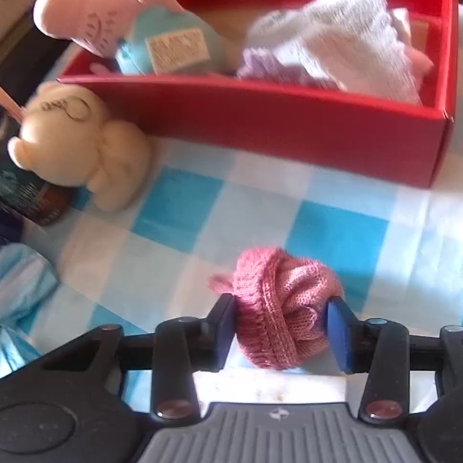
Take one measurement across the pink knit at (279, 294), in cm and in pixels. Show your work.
Actual size ≈ 4.9 cm
Edges: (256, 248), (310, 356)
Apparent size = √((310 − 256)² + (356 − 248)²) = 121 px
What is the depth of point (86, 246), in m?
0.242
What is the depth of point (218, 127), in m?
0.226
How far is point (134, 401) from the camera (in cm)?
18.9
